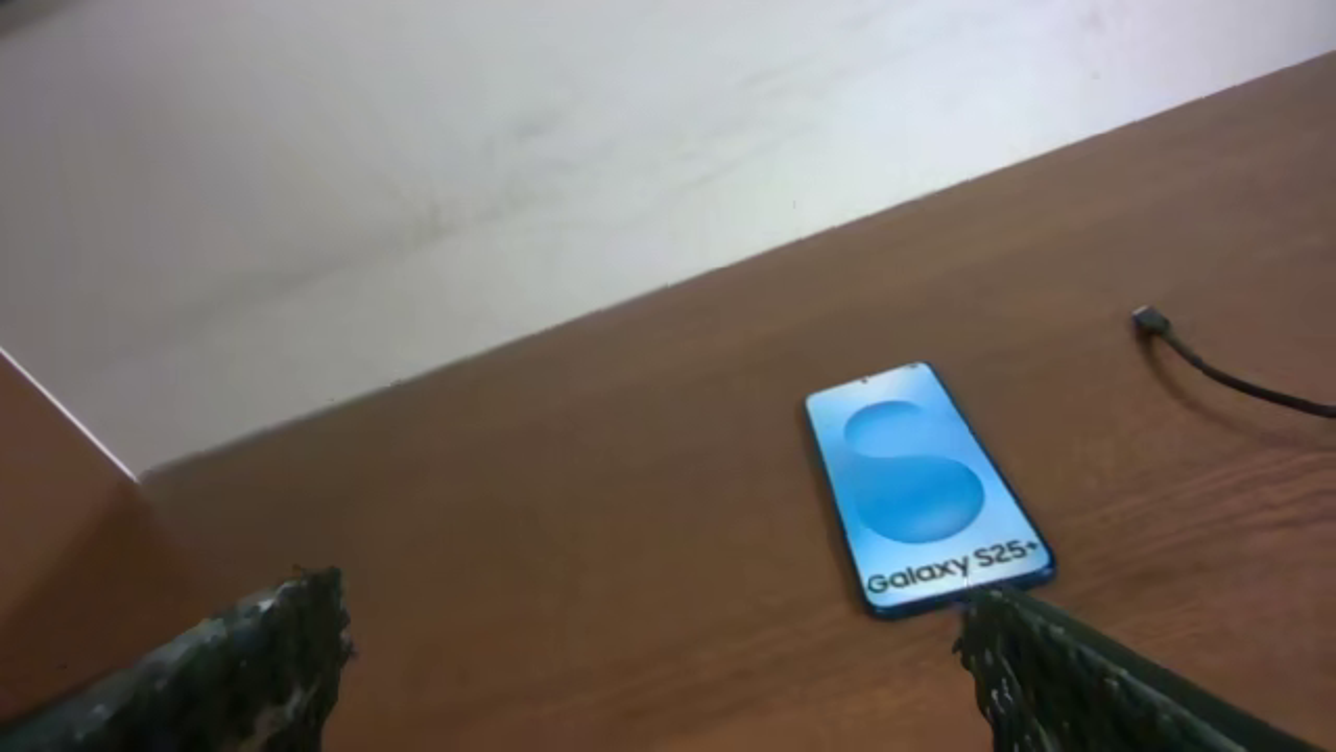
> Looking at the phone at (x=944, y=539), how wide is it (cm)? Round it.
about 7 cm
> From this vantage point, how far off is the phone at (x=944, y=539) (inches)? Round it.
about 11 in
